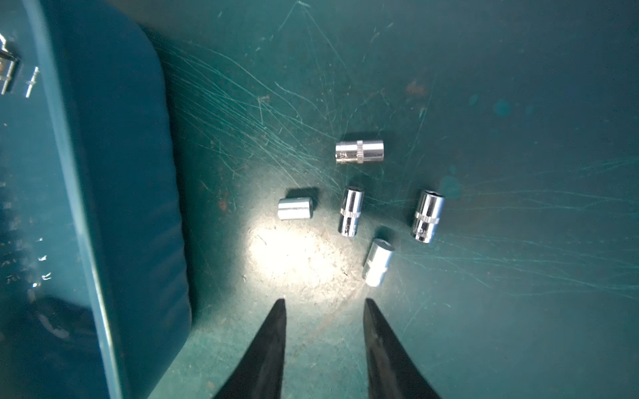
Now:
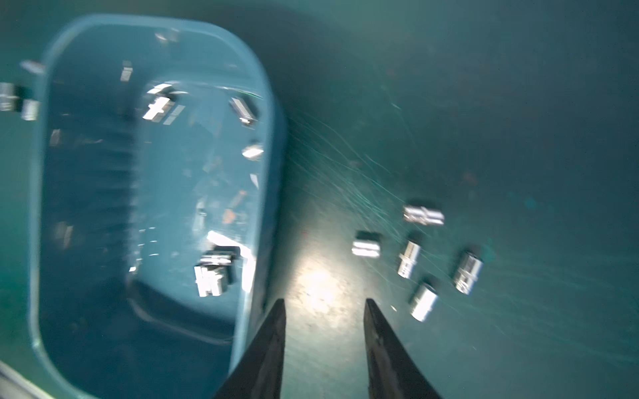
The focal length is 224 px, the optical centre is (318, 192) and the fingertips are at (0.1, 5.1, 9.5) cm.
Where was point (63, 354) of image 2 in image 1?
out of view
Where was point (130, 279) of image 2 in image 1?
[35, 295]
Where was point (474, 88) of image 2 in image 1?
out of view
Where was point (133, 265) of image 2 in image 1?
[36, 281]
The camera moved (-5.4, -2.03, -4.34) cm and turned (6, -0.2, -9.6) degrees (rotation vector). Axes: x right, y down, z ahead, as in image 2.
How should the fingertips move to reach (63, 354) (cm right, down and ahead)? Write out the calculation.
Same point in image 1: out of view, so can't triangulate
Depth: about 16.1 cm
Right of the camera: about -18.3 cm
Down from the camera: about 10.9 cm
From the fingertips = (right, down, depth) - fingertips = (-18.3, 10.9, 16.1) - (0.1, 5.1, 9.5) = (-18.4, 5.8, 6.6) cm
Is that point where the fingertips would close? no
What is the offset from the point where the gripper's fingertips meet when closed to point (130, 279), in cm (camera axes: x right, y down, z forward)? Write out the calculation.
Same point in image 1: (35, 295)
Lens distortion: small
Without the rotation = (35, 295) rotated by (-6, 0.2, 9.6) degrees = (9, 272)
Shift in x = 9 - 130 = -121 px
Pixels from centre = 9 - 318 = -309 px
Depth = (focal length * move right - pixels from centre * move ahead) / shift = (224 * (-5.4) - (-309) * (-4.34)) / (-121) = (-1209.6 - 1341.06) / (-121) = -2550.66 / (-121) = 21.1 cm
Right of the camera: about -17.7 cm
Down from the camera: about 7.7 cm
From the fingertips = (right, down, depth) - fingertips = (-17.7, 7.7, 21.1) - (0.1, 5.1, 9.5) = (-17.8, 2.6, 11.6) cm
Is that point where the fingertips would close? no
